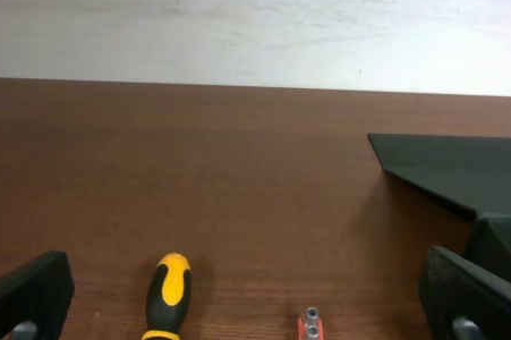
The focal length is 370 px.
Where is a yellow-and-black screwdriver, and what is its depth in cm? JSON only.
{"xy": [170, 288], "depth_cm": 25.0}
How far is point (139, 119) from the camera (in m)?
0.521
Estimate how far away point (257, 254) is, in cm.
31.7
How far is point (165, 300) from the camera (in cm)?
24.2
